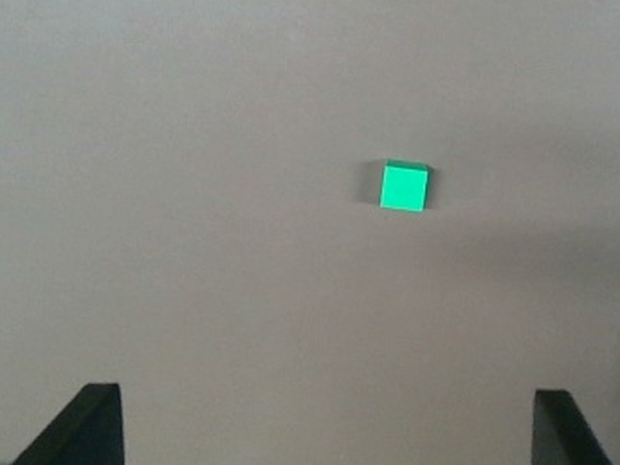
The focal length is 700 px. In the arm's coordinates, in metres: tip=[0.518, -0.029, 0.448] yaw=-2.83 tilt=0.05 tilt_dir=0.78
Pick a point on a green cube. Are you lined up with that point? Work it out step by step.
Green cube: pixel (404, 188)
Spot straight below the gripper: (382, 189)
Error right in the image ≈ 0.018 m
Error up in the image ≈ 0.001 m
Image right, in the arm's axes = (cos(yaw), sin(yaw)) = (cos(-2.83), sin(-2.83)) = (-0.952, -0.307)
Image up, in the arm's axes = (-sin(yaw), cos(yaw)) = (0.307, -0.952)
Move = error right × image right + error up × image up = 0.018 × (-0.952, -0.307) + 0.001 × (0.307, -0.952) = (-0.017, -0.006) m
Target = tip + move = (0.518, -0.029) + (-0.017, -0.006) = (0.501, -0.035) m
Length of the move = √((-0.017)² + (-0.006)²) = 0.018 m
Lined up (within 0.02 m)? 0.018 < 0.02, so yes
